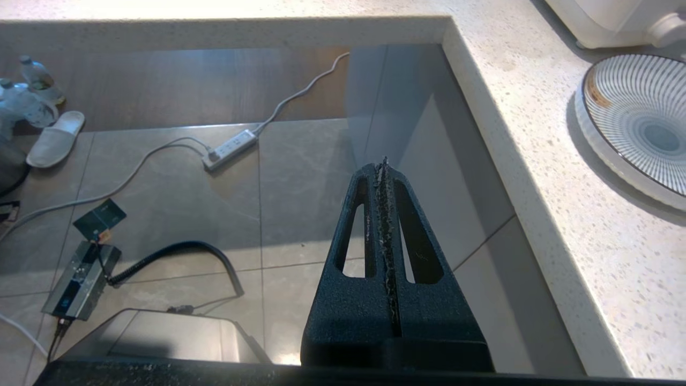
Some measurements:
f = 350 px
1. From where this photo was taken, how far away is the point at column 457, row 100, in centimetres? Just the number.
45.8
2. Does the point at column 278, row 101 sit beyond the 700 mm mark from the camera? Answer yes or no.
Yes.
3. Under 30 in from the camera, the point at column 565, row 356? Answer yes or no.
Yes.
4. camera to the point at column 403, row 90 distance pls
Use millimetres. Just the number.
664
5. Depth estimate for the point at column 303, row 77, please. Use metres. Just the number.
1.593
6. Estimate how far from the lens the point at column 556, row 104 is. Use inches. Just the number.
13.7
